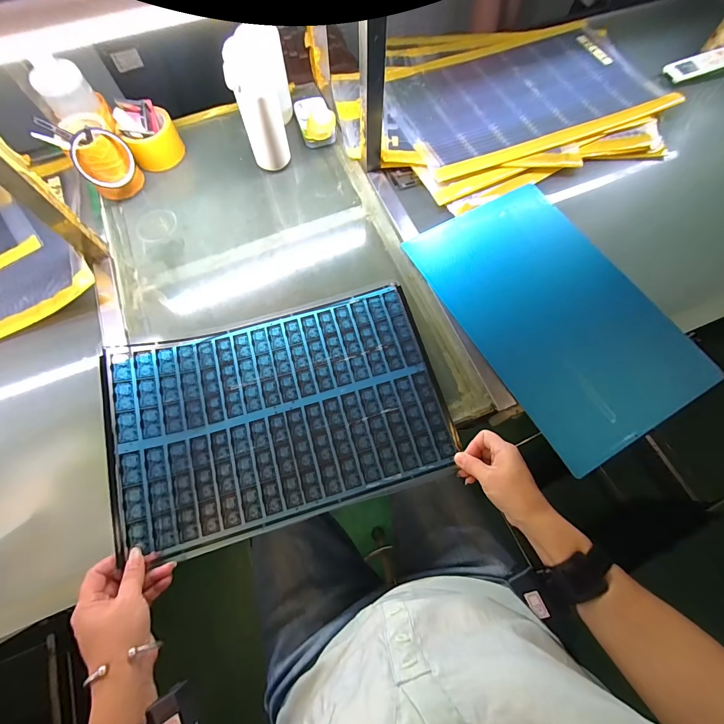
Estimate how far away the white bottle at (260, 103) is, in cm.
57.5
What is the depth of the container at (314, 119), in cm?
67.1
